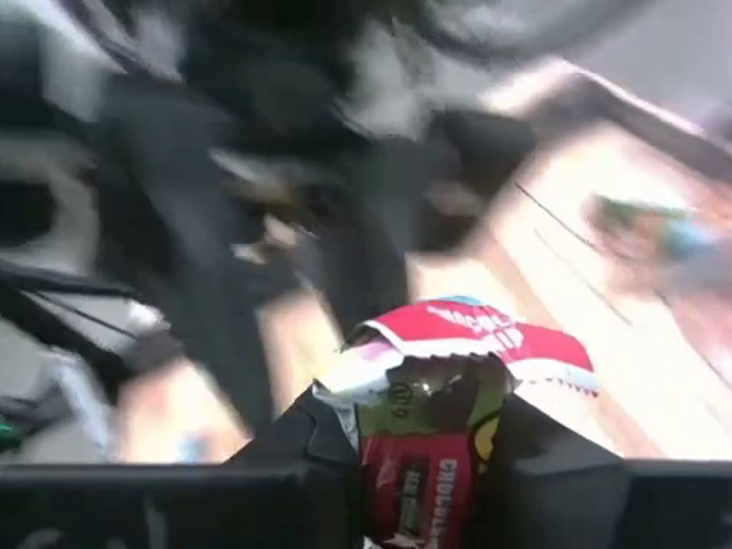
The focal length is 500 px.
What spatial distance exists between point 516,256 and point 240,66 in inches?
17.32

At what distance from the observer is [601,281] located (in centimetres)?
46.5

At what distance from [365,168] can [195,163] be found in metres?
0.05

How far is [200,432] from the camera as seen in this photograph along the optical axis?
561 mm

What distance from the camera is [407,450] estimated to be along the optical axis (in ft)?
0.22

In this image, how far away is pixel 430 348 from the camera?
0.07 m

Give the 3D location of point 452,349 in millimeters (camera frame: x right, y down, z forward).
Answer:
(11, 10, 67)

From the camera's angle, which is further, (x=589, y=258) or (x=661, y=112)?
(x=661, y=112)

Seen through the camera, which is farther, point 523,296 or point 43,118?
point 523,296

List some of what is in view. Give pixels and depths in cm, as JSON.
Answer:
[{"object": "red-topped bar", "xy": [444, 400], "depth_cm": 6.7}]

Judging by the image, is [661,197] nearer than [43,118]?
No

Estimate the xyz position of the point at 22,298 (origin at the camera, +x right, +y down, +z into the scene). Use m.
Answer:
(-0.401, 0.027, 0.557)

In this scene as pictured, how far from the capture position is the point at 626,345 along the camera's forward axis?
0.42 m

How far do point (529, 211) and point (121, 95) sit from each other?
1.693ft

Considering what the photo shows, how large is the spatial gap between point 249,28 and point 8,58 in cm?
6.0

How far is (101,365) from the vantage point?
0.65 metres

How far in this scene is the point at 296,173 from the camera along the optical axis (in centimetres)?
15.3

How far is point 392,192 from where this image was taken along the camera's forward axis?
143mm
